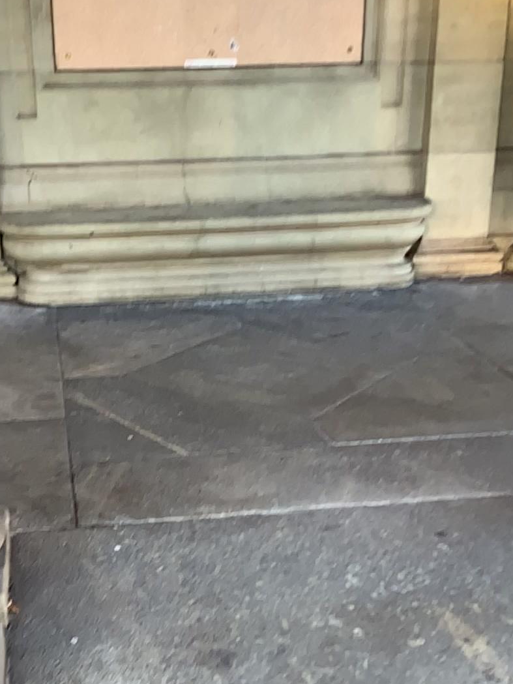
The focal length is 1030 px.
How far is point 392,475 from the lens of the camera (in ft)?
11.7

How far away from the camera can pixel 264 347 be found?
4950mm

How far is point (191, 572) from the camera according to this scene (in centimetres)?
292

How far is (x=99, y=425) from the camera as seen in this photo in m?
3.97

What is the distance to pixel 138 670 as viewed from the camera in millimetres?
2470

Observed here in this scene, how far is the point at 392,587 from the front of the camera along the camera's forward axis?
2875mm

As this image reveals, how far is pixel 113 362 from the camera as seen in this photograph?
4.71 metres

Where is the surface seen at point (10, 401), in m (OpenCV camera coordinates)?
(-1.01, 0.24, 4.20)

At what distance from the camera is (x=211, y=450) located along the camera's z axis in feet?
12.3

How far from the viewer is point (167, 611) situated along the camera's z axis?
272 cm
